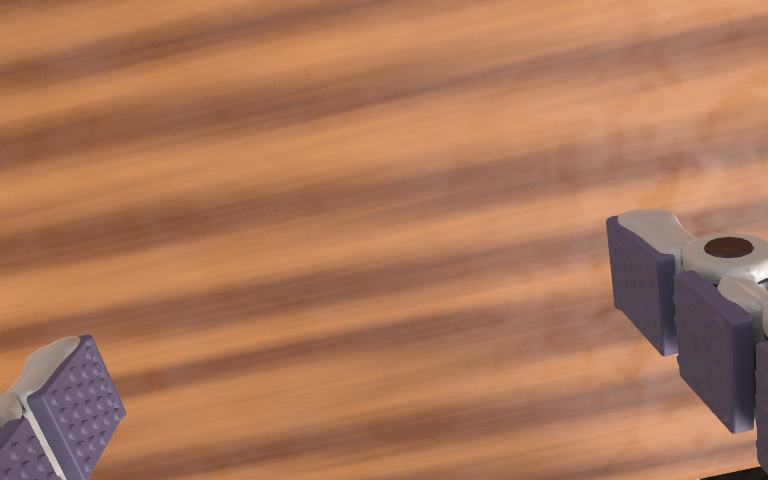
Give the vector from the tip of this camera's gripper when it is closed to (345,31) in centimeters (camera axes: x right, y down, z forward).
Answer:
(-1.6, -13.9, 23.1)

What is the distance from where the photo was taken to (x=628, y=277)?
137mm

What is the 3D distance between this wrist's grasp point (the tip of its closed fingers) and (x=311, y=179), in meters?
0.272

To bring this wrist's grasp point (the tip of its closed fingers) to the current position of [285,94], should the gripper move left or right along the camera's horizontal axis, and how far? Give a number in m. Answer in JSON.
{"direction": "left", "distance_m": 0.053}

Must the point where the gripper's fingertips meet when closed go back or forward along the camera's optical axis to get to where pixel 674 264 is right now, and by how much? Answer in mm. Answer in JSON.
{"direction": "back", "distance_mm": 28}

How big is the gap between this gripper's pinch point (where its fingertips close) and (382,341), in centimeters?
31.3

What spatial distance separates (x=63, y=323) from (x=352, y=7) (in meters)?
0.282

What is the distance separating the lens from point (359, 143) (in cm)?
40.5

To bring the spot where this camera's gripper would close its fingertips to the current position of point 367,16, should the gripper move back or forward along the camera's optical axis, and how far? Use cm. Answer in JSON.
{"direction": "forward", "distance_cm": 22.9}

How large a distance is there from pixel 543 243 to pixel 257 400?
231 millimetres

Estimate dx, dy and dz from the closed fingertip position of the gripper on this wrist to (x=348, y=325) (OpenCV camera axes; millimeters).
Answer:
(-18, 41, 303)

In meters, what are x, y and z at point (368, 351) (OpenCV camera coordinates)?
(-0.011, 0.079, 0.460)

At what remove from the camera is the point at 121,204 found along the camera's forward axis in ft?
1.351

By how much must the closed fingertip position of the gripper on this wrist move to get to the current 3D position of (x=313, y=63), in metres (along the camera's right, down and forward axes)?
(-0.035, -0.122, 0.237)

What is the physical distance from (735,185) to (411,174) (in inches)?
8.40

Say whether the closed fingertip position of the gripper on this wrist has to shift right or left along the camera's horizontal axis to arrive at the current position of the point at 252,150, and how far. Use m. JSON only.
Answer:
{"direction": "left", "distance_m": 0.075}

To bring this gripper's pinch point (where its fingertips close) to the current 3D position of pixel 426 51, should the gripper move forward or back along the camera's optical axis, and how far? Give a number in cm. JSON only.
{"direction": "forward", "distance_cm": 23.8}

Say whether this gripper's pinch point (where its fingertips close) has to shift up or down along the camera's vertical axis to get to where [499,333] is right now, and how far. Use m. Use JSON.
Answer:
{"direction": "down", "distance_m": 0.048}

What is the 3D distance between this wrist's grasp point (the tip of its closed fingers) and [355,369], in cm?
32.5

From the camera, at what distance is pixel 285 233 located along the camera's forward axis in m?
0.424
